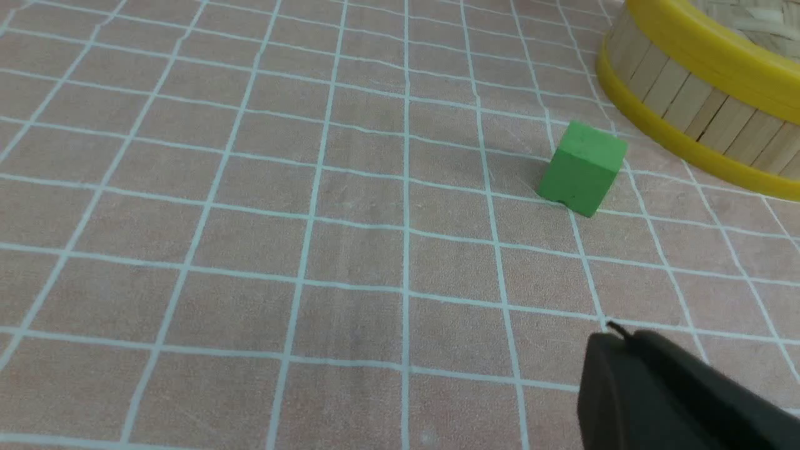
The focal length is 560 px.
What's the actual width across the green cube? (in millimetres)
35 mm
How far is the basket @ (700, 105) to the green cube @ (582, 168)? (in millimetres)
121 mm
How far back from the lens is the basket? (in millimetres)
365 mm
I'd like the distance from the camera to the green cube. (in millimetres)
306 mm
